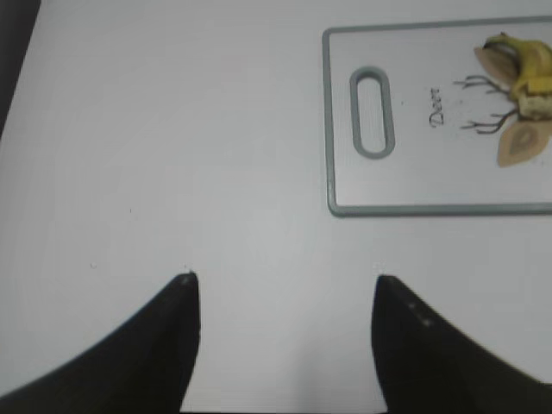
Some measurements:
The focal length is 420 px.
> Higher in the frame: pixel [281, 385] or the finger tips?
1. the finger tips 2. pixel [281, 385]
1
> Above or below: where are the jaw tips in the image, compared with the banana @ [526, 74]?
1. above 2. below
2
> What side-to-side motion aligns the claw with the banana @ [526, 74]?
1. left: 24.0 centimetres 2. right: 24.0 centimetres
2
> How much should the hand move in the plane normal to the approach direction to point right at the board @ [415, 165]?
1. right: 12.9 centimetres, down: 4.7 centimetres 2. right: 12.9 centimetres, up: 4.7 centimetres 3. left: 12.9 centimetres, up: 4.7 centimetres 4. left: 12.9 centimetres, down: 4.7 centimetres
1
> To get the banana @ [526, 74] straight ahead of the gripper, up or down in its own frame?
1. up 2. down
1
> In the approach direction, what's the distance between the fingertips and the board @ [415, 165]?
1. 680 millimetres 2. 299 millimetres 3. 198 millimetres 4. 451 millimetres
2
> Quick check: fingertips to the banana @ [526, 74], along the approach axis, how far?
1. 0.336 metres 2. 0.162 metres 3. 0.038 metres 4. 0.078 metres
1
